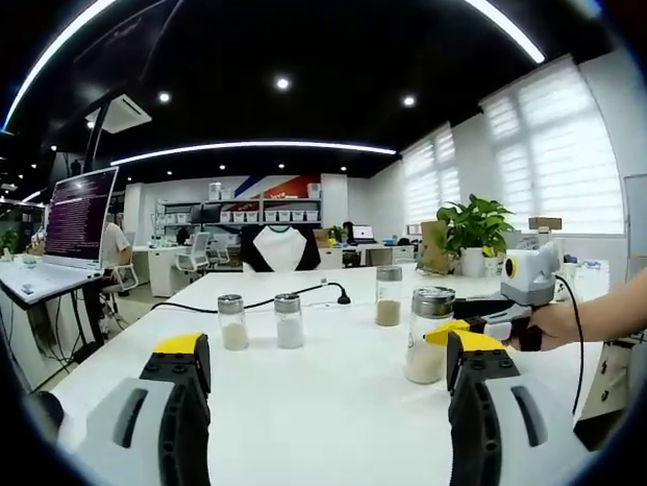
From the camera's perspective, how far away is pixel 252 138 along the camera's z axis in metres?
3.799

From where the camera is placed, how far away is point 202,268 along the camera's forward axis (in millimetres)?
2978

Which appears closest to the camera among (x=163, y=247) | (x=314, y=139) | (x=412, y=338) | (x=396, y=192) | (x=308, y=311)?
(x=412, y=338)

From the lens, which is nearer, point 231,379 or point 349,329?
point 231,379

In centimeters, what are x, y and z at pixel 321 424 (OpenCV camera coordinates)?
(-0.4, 18.4, 16.5)

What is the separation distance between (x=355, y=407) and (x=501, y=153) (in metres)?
2.885

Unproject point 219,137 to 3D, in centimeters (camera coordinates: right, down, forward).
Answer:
(-203.1, -202.4, 353.4)

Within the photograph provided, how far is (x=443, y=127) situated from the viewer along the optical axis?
2759 mm

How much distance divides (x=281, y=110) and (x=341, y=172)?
2876mm

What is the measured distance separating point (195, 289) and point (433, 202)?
3522 mm

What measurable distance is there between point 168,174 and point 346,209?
493.8 cm

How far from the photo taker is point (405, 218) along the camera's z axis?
4.142m

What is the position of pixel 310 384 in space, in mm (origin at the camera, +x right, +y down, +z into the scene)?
(-17, 182, 240)

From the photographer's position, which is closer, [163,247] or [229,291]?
[229,291]

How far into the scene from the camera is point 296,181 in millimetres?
5456

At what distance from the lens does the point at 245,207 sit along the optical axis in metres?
5.125

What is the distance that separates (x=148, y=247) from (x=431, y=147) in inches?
196.84

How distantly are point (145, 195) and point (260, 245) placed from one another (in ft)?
19.202

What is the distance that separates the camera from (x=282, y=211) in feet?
16.691

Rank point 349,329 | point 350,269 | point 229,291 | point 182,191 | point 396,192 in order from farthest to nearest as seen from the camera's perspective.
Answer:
point 182,191, point 396,192, point 350,269, point 229,291, point 349,329

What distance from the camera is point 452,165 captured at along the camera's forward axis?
270.7 cm

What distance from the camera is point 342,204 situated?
5406 mm

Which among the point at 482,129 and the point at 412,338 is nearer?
the point at 412,338
